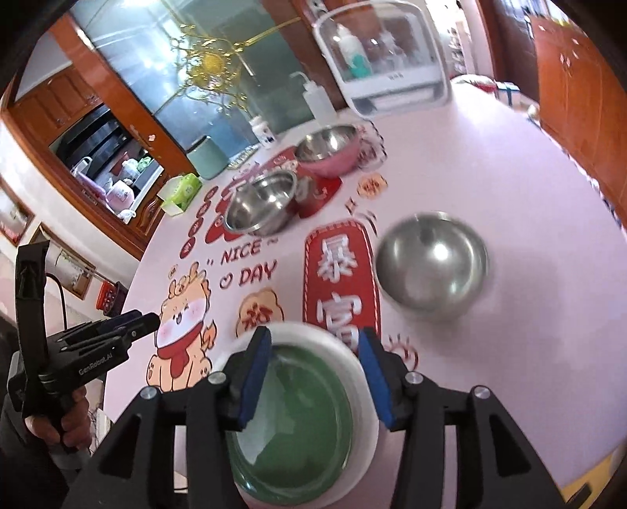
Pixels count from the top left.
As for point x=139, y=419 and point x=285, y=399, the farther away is point x=285, y=399.
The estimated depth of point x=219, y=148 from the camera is 67.1 cm.
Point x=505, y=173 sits 26.2 cm from the camera.
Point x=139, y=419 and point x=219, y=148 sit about 80.7 cm from each other.
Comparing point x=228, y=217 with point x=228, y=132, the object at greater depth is point x=228, y=132.
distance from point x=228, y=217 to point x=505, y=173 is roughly 48.2 cm
